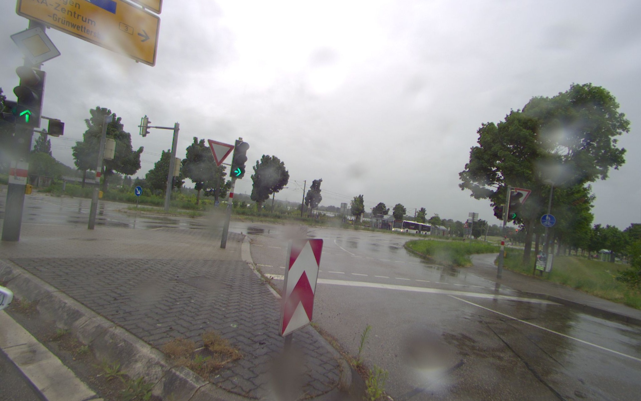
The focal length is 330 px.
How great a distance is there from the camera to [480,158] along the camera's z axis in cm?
1902

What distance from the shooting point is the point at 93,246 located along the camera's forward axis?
7502 millimetres

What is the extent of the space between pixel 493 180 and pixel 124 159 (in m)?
37.2

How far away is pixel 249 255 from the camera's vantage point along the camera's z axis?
391 inches

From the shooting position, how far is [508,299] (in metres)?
9.12

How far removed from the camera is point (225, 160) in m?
10.2

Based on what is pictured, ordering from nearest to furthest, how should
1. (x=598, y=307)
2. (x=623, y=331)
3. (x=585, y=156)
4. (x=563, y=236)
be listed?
(x=623, y=331), (x=598, y=307), (x=585, y=156), (x=563, y=236)

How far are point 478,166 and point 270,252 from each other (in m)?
13.7

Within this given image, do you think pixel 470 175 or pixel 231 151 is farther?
pixel 470 175

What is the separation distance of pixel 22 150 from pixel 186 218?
27235mm

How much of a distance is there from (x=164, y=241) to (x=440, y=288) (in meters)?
8.03

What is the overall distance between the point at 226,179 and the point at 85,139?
90.2 ft

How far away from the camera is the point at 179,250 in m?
8.66

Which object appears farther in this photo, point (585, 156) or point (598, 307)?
point (585, 156)

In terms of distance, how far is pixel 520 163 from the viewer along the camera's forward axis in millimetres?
16876

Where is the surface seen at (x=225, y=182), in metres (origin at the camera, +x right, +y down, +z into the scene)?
(-18.30, -4.92, 62.64)

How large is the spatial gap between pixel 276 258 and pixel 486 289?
6585 millimetres

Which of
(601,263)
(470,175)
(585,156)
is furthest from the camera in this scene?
(601,263)

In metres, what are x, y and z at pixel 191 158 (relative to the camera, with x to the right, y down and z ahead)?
(-16.90, -6.32, 42.60)

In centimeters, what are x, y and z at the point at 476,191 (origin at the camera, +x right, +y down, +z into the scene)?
(990, -113, 2106)

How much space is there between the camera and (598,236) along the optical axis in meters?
77.1

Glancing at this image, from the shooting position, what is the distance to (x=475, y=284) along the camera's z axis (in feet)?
36.5

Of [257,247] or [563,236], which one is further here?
[563,236]
